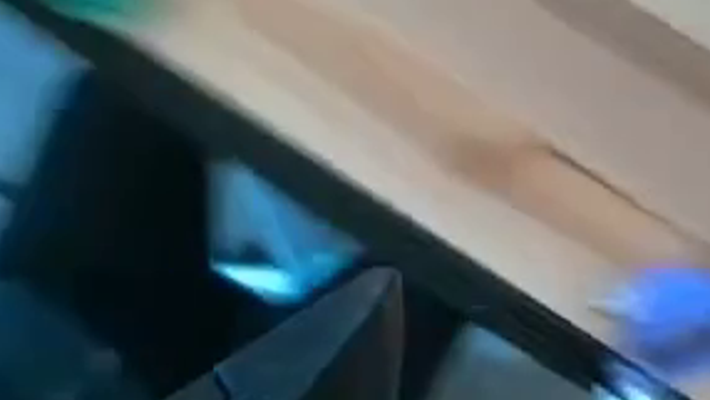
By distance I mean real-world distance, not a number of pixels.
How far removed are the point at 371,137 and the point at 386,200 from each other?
21 millimetres

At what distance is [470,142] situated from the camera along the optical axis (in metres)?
0.23

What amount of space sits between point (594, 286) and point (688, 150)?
5.8cm

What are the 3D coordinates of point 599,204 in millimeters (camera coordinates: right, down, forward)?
(70, 2, 220)

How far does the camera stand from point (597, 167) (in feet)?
0.70

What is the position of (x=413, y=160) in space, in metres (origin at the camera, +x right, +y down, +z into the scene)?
(0.019, -0.012, 0.249)

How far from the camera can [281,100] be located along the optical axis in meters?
0.27

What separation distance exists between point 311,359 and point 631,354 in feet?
0.58

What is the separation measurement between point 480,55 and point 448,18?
1.3 cm

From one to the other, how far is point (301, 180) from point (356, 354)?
19.4 centimetres

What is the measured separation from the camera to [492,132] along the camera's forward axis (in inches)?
8.91

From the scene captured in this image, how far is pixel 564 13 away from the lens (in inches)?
7.56

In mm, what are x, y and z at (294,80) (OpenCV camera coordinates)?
(-18, -37, 258)

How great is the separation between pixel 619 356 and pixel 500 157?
71 millimetres

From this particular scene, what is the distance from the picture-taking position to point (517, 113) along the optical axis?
0.713 ft

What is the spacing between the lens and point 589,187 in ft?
0.72

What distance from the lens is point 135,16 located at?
0.28 meters

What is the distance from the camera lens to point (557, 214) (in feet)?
0.76
